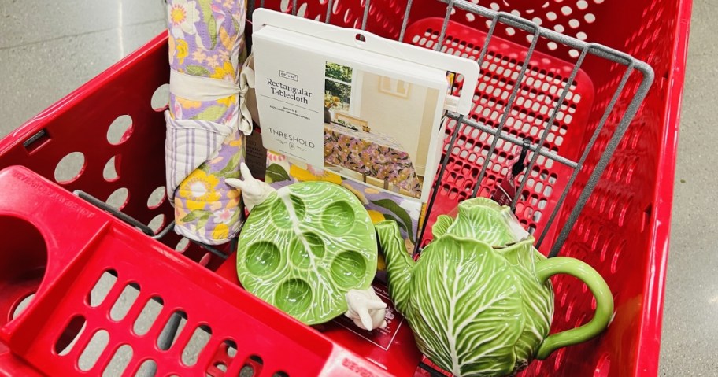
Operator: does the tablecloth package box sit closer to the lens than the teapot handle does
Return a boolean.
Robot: false
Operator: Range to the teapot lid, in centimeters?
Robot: Roughly 84.9 cm.
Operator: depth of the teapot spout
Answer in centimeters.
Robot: About 94.6 cm from the camera.
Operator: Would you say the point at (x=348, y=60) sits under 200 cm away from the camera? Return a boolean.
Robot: true
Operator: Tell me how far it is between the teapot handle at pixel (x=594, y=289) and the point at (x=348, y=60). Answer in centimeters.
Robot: Around 38.1 cm.
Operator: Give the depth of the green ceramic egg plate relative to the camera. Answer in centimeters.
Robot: Its depth is about 93.8 cm.
